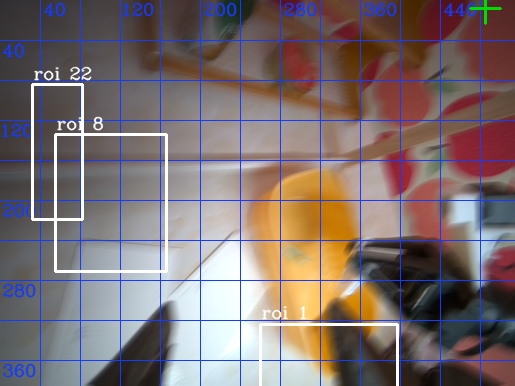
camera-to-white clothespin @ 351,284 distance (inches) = 10.0
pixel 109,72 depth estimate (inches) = 9.6
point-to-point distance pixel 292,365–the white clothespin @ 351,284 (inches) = 6.1
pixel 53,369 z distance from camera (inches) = 6.8
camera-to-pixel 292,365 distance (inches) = 12.2
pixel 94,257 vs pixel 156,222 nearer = pixel 94,257
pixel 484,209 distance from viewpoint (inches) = 7.3
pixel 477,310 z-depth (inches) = 7.5
